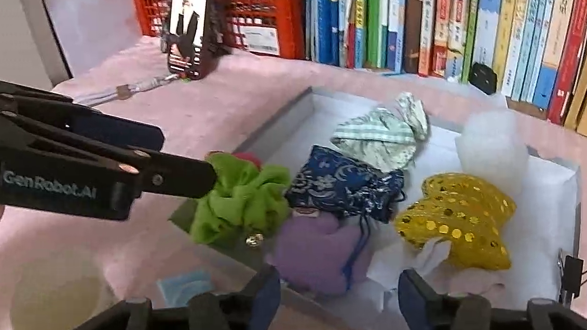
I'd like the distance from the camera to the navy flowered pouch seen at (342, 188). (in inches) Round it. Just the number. 12
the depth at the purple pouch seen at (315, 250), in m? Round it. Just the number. 0.26
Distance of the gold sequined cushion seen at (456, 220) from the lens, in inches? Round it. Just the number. 10
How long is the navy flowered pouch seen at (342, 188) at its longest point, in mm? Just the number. 86
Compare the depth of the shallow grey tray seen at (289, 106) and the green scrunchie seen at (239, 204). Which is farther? shallow grey tray
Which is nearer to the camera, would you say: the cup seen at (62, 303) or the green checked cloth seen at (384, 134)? cup
